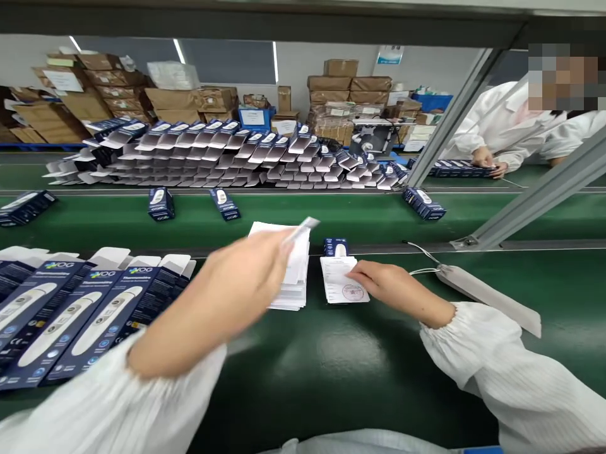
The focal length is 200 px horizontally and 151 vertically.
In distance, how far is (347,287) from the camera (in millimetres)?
333

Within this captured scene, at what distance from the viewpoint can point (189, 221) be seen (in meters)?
0.582

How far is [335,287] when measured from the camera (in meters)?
0.332

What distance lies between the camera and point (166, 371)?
0.399ft

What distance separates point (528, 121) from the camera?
0.847m

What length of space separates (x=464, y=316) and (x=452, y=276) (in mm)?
187

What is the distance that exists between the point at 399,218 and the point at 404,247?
17.6 centimetres

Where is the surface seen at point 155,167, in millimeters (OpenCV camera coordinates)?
(-533, -288, 736)

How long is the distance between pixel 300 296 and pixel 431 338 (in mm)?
181

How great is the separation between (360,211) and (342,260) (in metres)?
0.312

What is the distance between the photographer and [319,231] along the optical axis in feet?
1.781

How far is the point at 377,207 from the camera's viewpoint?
65.2cm

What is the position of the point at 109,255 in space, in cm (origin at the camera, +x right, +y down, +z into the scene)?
(-34.0, 6.8, 35.6)

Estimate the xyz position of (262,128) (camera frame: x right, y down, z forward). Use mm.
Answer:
(-582, -1905, 2919)

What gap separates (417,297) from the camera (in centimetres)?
23.9

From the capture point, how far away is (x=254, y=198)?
665 millimetres
